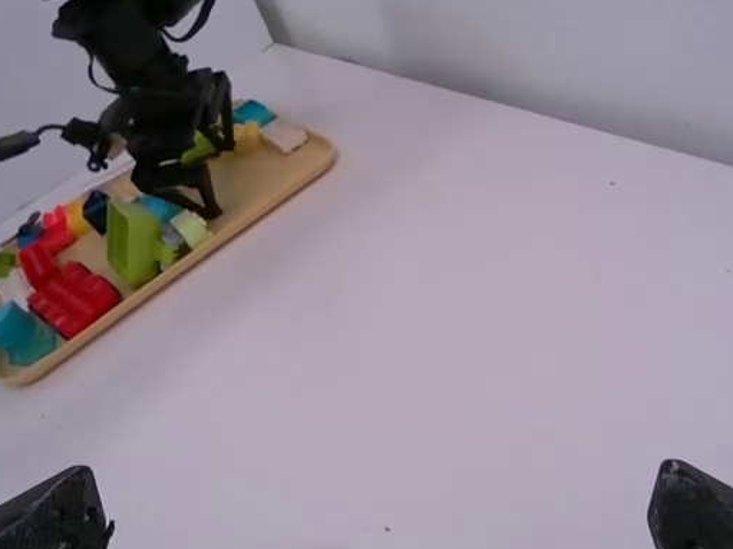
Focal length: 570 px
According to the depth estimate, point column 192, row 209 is 54.1cm from the camera.
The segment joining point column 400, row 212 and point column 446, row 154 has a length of 8.4cm.
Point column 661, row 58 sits 41.0cm from the camera.
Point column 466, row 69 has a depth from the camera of 59.1cm.
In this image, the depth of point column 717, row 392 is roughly 28.4cm.
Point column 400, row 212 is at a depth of 47.8cm.
